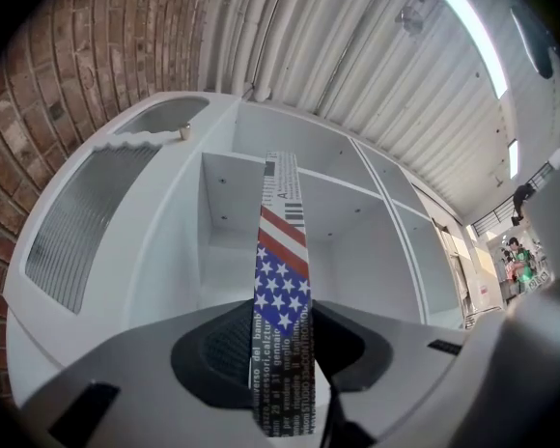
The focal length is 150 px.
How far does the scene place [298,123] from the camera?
1.434 ft

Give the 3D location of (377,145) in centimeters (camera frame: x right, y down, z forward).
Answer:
(115.6, -95.2, 145.1)

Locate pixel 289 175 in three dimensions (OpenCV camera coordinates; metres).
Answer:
(0.009, -0.046, 0.132)

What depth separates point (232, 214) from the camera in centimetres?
34.9

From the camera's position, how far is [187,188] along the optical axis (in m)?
0.184

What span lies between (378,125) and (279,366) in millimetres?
1990

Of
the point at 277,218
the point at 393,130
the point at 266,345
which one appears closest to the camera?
the point at 266,345

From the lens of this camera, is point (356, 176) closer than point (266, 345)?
No

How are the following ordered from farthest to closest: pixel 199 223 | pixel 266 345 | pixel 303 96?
pixel 303 96 → pixel 199 223 → pixel 266 345

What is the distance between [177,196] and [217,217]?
20.3 centimetres

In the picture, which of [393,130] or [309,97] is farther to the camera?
[393,130]

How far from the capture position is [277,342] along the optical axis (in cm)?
7.1

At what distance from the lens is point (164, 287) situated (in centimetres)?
14.0

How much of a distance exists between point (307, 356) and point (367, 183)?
409 millimetres

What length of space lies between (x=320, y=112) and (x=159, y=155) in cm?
155.3

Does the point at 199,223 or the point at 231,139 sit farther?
the point at 231,139

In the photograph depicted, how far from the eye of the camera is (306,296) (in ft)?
0.285

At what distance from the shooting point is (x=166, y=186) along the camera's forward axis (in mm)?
138

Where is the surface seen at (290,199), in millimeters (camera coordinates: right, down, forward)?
(8, -21, 120)

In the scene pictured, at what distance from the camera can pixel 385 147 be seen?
1463mm

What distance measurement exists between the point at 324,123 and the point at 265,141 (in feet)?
3.447

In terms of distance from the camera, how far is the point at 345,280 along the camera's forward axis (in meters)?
0.378

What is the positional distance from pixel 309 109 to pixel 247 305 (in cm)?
164.7
